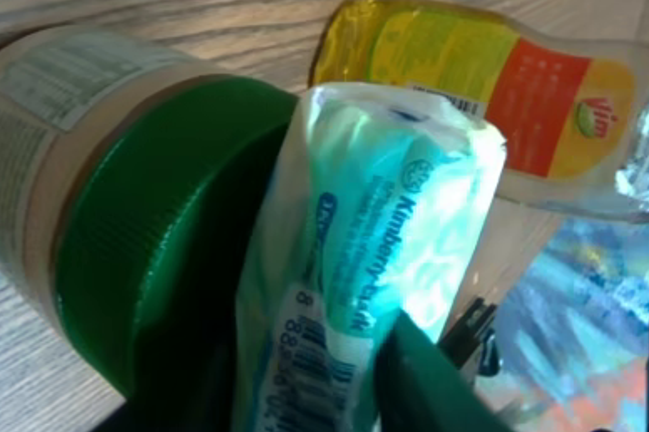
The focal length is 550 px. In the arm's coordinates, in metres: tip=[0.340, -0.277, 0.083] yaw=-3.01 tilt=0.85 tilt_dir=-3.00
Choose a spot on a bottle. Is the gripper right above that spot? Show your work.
Bottle: at (628, 153)
Where the gripper would land: (49, 157)
Error right in the image ≈ 0.114 m
Error up in the image ≈ -0.001 m
Image right, in the arm's axes = (cos(yaw), sin(yaw)) = (cos(-3.01), sin(-3.01)) = (-0.991, -0.131)
Image up, in the arm's axes = (-sin(yaw), cos(yaw)) = (0.131, -0.991)
Move = error right × image right + error up × image up = 0.114 × (-0.991, -0.131) + (-0.001) × (0.131, -0.991) = (-0.113, -0.014) m
New position = tip + move = (0.340, -0.277) + (-0.113, -0.014) = (0.227, -0.291) m
Distance to move = √((-0.113)² + (-0.014)²) = 0.114 m
Lined up (within 0.02 m)? 0.114 ≥ 0.02, so no
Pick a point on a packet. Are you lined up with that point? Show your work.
Packet: at (390, 163)
Where the gripper would land: (49, 157)
Error right in the image ≈ 0.002 m
Error up in the image ≈ 0.036 m
Image right, in the arm's axes = (cos(yaw), sin(yaw)) = (cos(-3.01), sin(-3.01)) = (-0.991, -0.131)
Image up, in the arm's axes = (-sin(yaw), cos(yaw)) = (0.131, -0.991)
Move = error right × image right + error up × image up = 0.002 × (-0.991, -0.131) + 0.036 × (0.131, -0.991) = (0.003, -0.036) m
New position = tip + move = (0.340, -0.277) + (0.003, -0.036) = (0.343, -0.313) m
Distance to move = √(0.003² + (-0.036)²) = 0.036 m
Lined up (within 0.02 m)? 0.036 ≥ 0.02, so no
